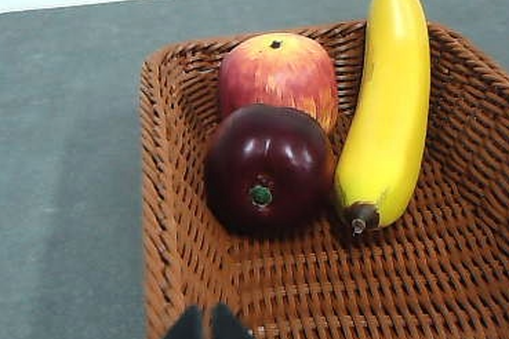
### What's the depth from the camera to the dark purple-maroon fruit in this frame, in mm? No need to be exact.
291mm

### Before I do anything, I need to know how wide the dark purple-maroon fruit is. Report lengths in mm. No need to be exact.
62mm

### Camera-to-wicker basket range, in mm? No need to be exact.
266mm

